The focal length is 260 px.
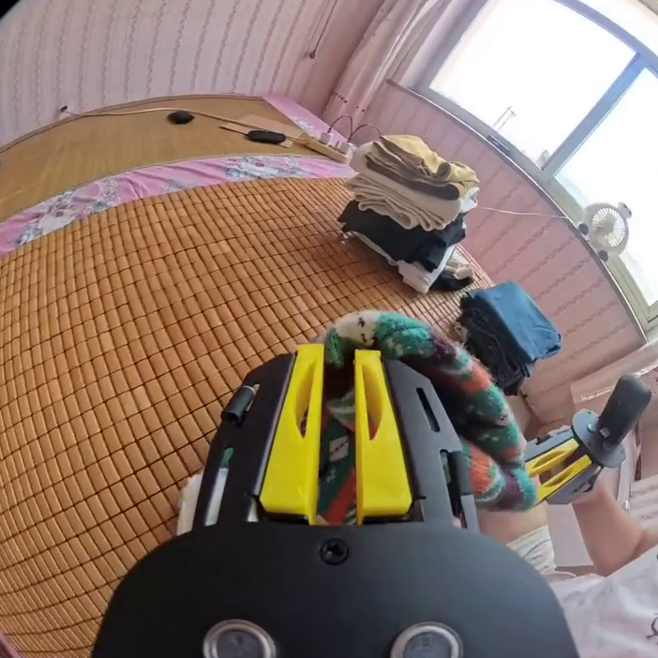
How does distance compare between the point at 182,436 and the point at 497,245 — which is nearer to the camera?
the point at 182,436

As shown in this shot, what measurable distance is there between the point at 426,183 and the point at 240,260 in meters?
0.45

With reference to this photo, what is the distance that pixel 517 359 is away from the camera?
0.56 meters

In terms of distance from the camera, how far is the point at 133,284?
1.423ft

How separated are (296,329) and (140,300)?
312 mm

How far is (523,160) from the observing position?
3.627 ft

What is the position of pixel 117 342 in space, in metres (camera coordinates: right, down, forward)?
(-0.366, 0.018, 0.371)

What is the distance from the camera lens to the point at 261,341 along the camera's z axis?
1.556 feet

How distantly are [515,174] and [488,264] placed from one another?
572 millimetres

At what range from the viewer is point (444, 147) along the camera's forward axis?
131.2 centimetres

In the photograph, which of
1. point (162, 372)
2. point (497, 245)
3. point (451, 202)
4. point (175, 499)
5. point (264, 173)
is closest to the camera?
point (175, 499)

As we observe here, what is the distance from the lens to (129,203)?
52.4 centimetres

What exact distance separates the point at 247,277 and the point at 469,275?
653 millimetres

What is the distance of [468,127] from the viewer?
1168 millimetres

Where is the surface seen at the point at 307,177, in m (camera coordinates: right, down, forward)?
(-0.079, -0.537, 0.851)

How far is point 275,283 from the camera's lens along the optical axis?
557mm

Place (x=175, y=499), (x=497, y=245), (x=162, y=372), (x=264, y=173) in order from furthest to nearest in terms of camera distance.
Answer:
(x=497, y=245)
(x=264, y=173)
(x=162, y=372)
(x=175, y=499)

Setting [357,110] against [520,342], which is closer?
[520,342]

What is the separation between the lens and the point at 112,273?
1.397ft

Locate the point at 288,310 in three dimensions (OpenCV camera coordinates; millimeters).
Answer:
(-83, -37, 533)

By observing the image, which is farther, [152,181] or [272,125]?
[272,125]

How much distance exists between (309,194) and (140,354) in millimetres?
678

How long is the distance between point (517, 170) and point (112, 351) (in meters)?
1.84
